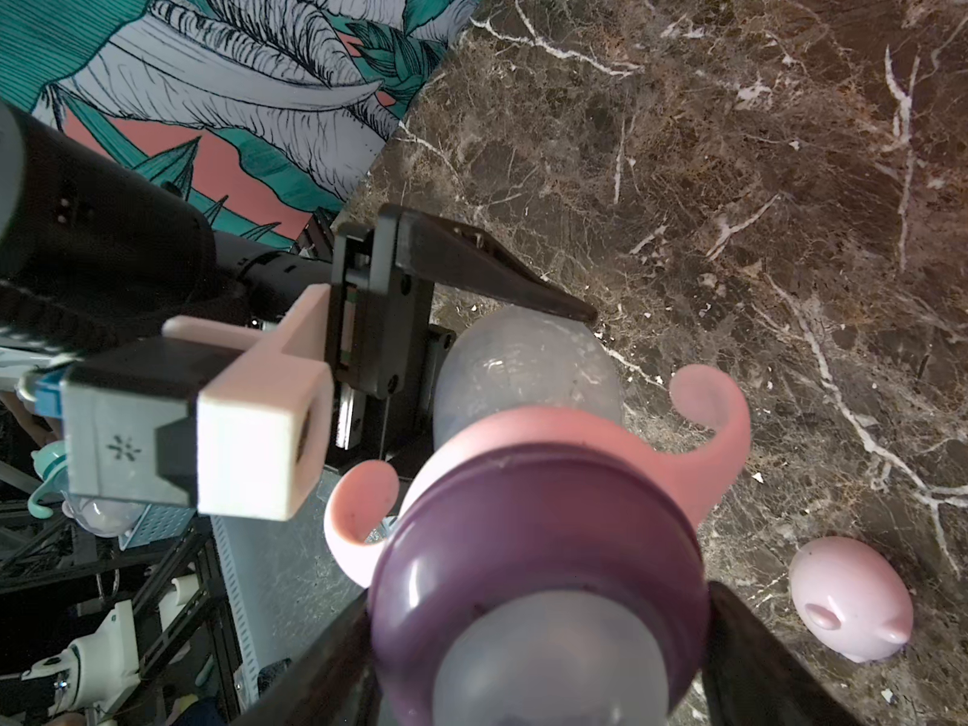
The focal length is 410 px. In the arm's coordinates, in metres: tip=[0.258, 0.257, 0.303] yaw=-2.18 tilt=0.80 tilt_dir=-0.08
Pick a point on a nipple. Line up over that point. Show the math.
Nipple: pixel (552, 666)
Where the gripper would land: (538, 606)
Error right in the image ≈ 0.017 m
Error up in the image ≈ 0.001 m
Image right, in the arm's axes = (cos(yaw), sin(yaw)) = (cos(-2.18), sin(-2.18)) = (-0.572, -0.820)
Image up, in the arm's axes = (-sin(yaw), cos(yaw)) = (0.820, -0.572)
Move = error right × image right + error up × image up = 0.017 × (-0.572, -0.820) + 0.001 × (0.820, -0.572) = (-0.009, -0.015) m
Target = tip + move = (0.258, 0.257) + (-0.009, -0.015) = (0.249, 0.242) m
Distance to move = √((-0.009)² + (-0.015)²) = 0.017 m
Lined up before moving (within 0.02 m)? 0.017 < 0.02, so yes
